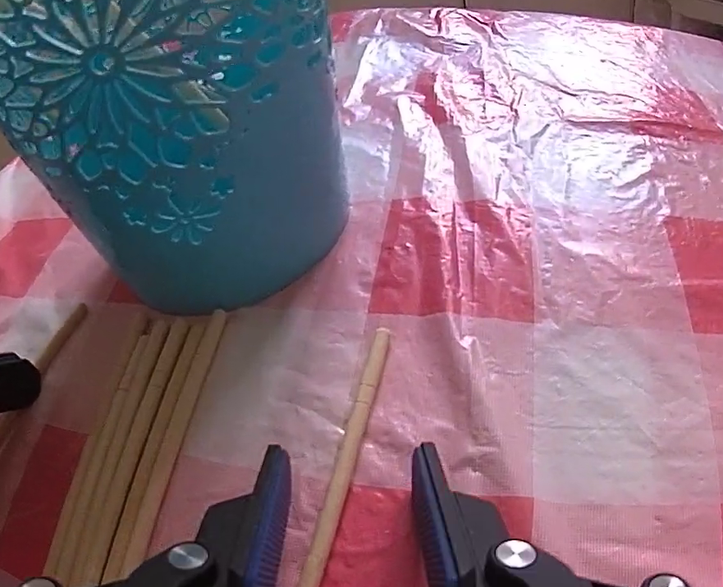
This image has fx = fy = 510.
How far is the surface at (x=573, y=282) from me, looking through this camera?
approx. 6.2 inches
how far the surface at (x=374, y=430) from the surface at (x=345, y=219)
approx. 3.4 inches
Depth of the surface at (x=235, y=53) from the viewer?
approx. 4.4 inches
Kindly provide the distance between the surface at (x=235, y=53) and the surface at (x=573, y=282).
approx. 4.9 inches
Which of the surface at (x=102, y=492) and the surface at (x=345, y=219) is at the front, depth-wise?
the surface at (x=102, y=492)
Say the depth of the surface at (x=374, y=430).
approx. 5.3 inches
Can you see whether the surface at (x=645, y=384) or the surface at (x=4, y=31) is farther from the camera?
the surface at (x=645, y=384)
